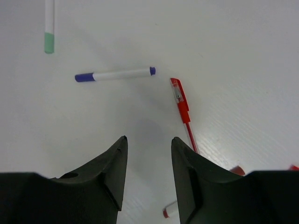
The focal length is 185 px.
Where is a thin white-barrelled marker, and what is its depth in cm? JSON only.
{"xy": [114, 75], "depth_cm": 27.4}
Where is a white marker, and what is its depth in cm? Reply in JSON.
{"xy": [49, 28], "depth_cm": 29.3}
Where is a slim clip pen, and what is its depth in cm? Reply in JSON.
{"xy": [181, 105], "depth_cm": 25.4}
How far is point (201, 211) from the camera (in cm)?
6.7
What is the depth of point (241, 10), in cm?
25.3
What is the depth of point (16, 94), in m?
0.299
